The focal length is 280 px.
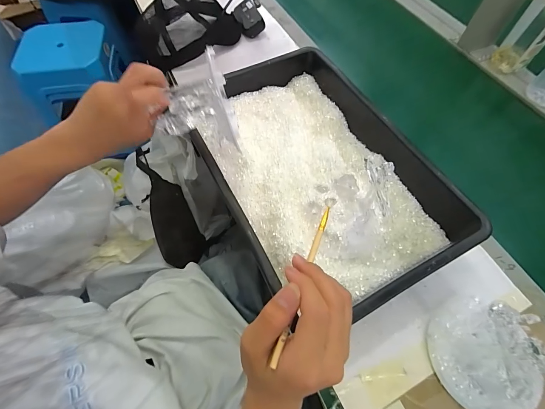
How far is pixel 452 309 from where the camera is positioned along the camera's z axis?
369 mm

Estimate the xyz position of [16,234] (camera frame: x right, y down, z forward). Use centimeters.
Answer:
(-62.7, 7.2, 68.4)

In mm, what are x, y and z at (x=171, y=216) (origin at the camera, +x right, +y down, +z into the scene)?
(-308, 37, 854)

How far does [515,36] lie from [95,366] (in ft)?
3.062

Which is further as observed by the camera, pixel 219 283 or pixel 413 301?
pixel 219 283

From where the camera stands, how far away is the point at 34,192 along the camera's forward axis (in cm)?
37.4

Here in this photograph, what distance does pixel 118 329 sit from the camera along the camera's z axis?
1.133ft

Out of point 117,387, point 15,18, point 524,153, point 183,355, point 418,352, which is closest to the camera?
point 117,387

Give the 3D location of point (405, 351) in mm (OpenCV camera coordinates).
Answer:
(168, 185, 351)

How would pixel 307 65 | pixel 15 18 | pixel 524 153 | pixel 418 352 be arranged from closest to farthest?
pixel 418 352, pixel 307 65, pixel 524 153, pixel 15 18

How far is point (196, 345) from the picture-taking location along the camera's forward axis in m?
0.399

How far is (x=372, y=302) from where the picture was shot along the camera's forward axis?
0.961 feet

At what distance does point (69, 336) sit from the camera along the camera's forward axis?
0.917 feet

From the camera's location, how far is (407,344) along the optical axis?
0.354 m

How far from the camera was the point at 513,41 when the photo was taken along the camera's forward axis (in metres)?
0.610

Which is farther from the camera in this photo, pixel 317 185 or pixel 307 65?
pixel 307 65

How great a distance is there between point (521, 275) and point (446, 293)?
122 millimetres

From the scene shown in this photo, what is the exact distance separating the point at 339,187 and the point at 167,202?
0.601m

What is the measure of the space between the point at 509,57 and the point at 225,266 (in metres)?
0.767

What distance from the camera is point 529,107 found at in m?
0.591

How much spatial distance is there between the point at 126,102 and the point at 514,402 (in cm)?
54.0

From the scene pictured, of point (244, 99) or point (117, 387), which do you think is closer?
point (117, 387)

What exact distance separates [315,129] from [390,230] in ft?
0.689
